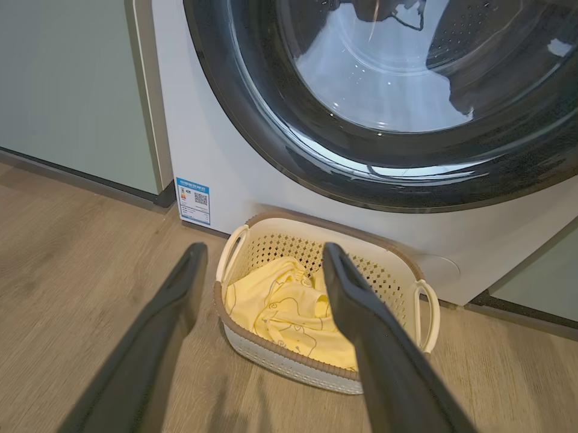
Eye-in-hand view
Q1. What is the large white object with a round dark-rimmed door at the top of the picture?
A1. It is a front-loading laundry machine, such as a washing machine.

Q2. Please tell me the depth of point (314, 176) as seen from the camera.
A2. Roughly 15.8in.

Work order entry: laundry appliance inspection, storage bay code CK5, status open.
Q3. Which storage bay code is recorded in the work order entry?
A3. Storage bay code CK5

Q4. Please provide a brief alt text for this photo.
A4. A robot gripper is positioned above a laundry basket holding yellow fabric, in front of a front-loading laundry machine.

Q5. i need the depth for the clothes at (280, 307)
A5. Roughly 17.4in.

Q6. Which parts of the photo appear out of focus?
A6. The dark gripper fingers in the foreground appear blurred.

